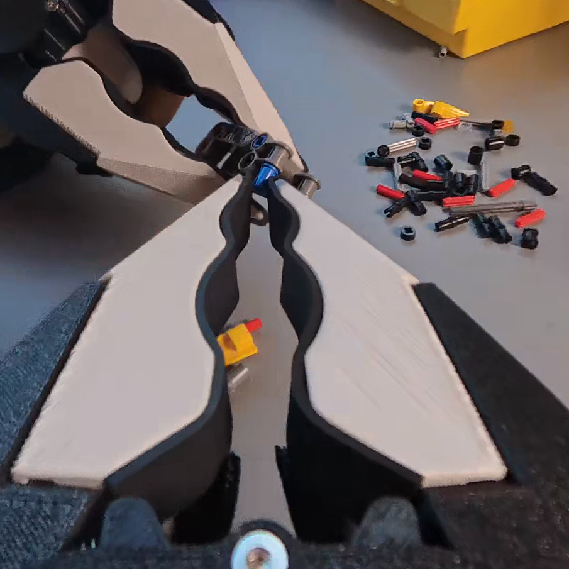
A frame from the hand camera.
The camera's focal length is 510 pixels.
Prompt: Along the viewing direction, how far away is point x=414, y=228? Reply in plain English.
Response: It's 256 mm away.

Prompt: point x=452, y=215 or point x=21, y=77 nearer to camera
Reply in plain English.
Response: Point x=21, y=77 is closest.

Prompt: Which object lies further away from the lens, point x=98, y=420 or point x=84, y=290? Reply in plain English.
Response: I'd go with point x=84, y=290.

